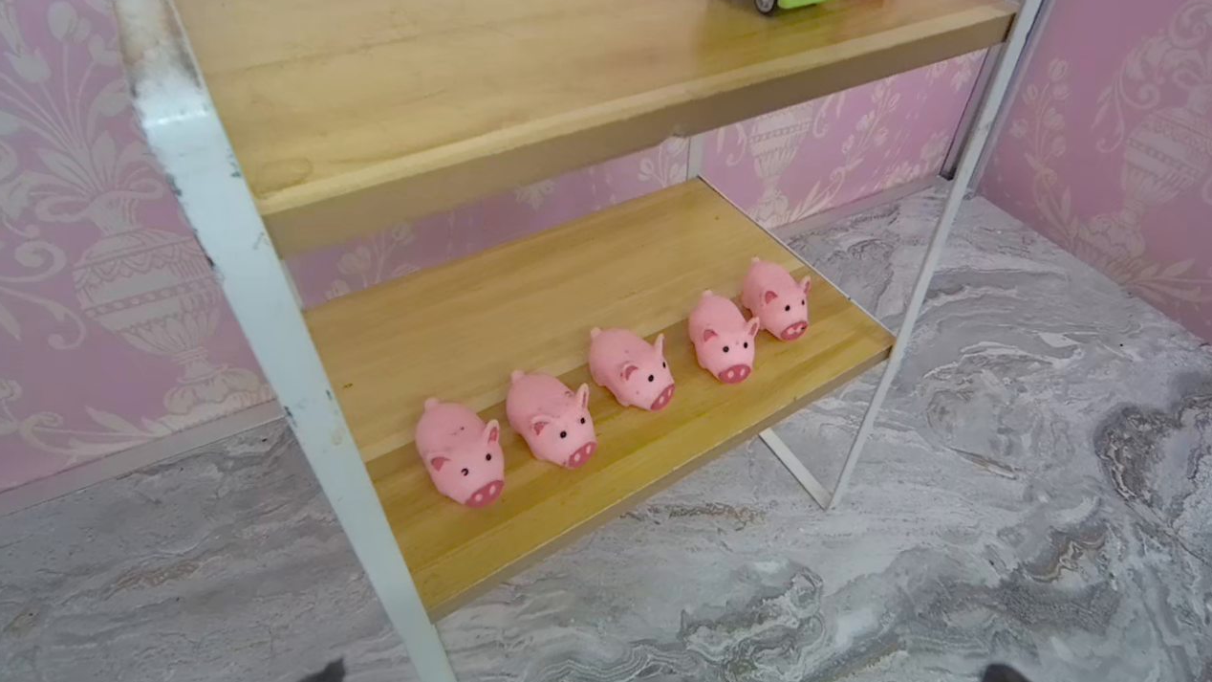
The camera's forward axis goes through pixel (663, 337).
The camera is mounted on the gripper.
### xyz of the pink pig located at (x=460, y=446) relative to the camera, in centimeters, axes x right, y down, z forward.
-8.5, 4.5, 27.4

